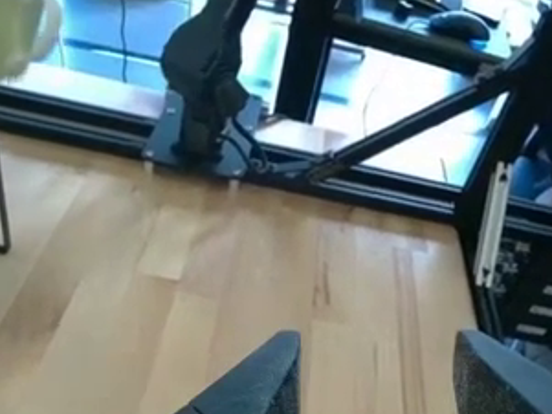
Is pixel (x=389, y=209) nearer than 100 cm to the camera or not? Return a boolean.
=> True
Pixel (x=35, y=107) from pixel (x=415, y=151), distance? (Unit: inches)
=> 21.1 in.
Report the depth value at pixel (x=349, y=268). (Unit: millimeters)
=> 692 mm.
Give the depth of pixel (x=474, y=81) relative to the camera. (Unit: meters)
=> 0.680 m.
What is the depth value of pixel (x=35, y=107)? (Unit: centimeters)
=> 80.6 cm.
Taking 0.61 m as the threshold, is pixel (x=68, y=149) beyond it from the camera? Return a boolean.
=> True
